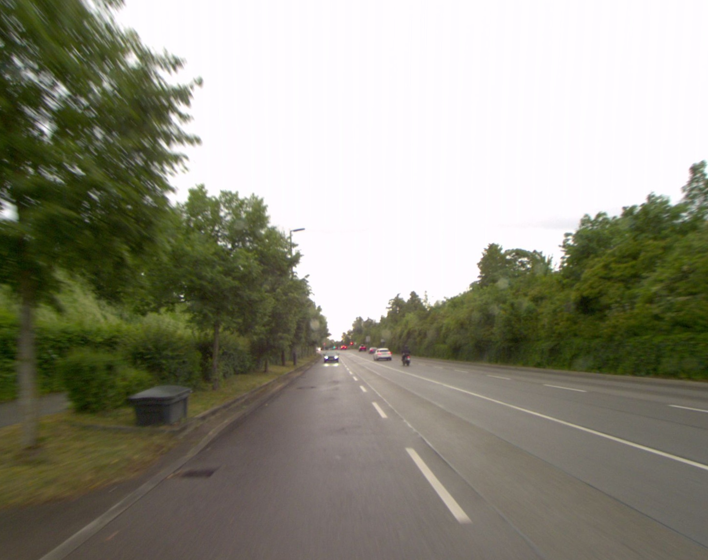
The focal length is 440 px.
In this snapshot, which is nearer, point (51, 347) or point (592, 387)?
point (51, 347)

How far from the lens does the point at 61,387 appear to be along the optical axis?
7.42 meters

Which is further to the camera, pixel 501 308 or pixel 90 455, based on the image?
pixel 501 308

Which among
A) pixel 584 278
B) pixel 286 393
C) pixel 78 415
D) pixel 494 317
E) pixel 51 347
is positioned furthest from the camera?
pixel 494 317

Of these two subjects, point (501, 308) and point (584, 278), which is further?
point (501, 308)

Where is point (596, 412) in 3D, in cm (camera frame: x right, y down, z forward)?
(571, 316, 1041)

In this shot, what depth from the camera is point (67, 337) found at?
477 inches

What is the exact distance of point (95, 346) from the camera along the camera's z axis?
532 inches

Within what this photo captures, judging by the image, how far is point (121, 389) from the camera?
858 cm

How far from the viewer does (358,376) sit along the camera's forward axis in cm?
2560

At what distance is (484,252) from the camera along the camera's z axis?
3168 inches

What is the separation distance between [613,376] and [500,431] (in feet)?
40.1

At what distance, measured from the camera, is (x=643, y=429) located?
8.17 m

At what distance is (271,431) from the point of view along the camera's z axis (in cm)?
873

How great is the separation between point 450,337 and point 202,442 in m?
37.6

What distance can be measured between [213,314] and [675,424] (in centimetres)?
1069

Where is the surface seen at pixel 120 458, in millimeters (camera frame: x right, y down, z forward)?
(-3353, 2529, 5776)

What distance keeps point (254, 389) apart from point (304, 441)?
743 centimetres

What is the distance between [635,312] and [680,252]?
106 inches

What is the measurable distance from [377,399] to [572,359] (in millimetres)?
11874

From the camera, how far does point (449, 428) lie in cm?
874

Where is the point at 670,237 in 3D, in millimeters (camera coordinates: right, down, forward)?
(13522, -1619, 20378)

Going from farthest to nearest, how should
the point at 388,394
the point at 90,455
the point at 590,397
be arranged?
the point at 388,394
the point at 590,397
the point at 90,455
